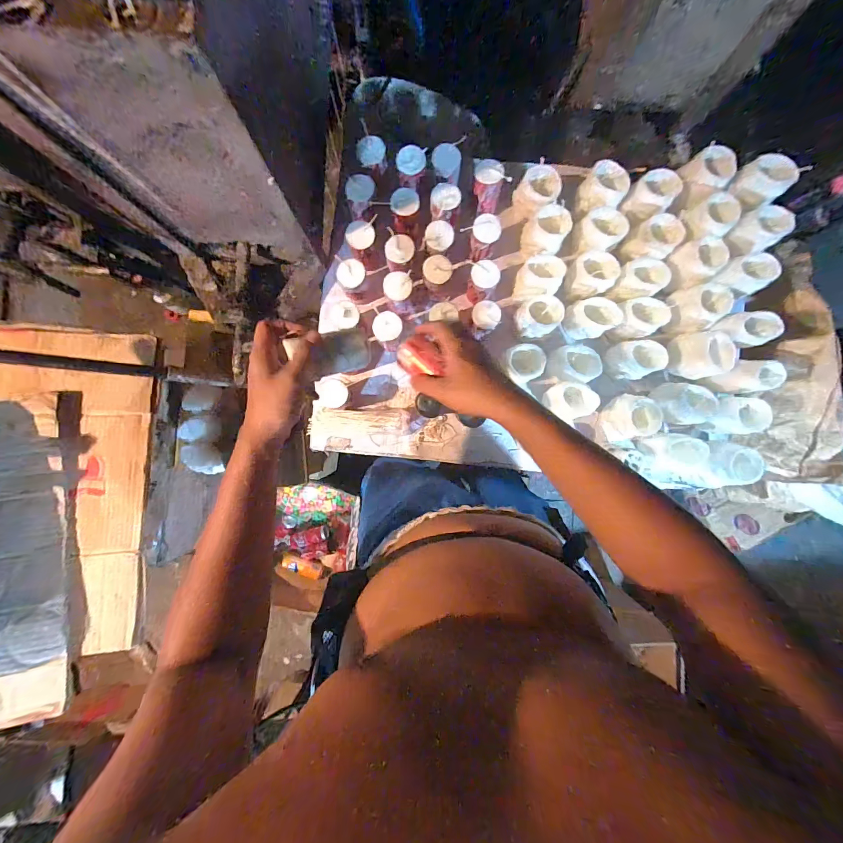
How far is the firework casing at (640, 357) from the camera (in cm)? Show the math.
Edge pixels: (604, 364), (669, 357)
Physical size: about 12.0 cm
Size in pixels = sqrt((669 - 604)^2 + (364 - 357)^2) = 65 px
Focal length: about 360 px
Depth = focal length * physical size / size in pixels = 360 * 12.0 / 65 = 66.5 cm
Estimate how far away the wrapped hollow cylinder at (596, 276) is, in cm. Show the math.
Edge pixels: (566, 275), (620, 275)
Physical size: about 10.1 cm
Size in pixels = 620 - 566 = 54 px
Depth = focal length * physical size / size in pixels = 360 * 10.1 / 54 = 67.3 cm
